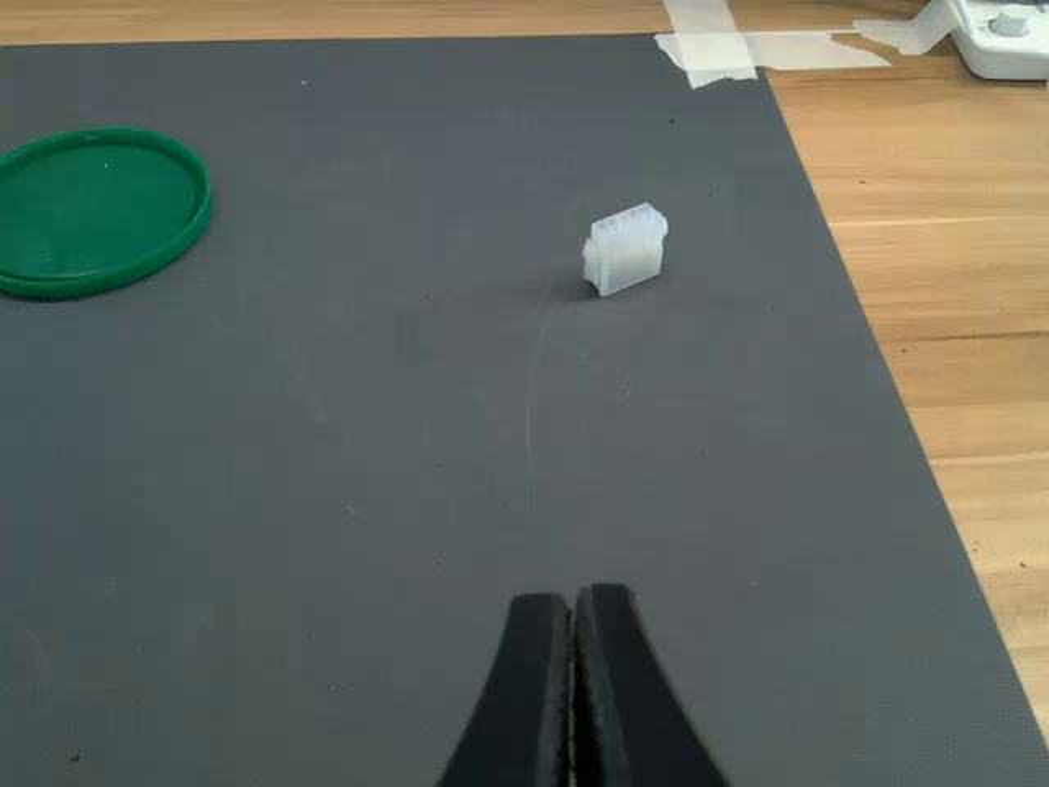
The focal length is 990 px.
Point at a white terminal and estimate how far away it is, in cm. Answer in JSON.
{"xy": [625, 245], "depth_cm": 32.7}
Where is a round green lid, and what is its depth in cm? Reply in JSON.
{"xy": [104, 205], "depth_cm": 35.8}
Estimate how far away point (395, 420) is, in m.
0.300
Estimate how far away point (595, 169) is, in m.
0.381
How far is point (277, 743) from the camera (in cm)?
23.5
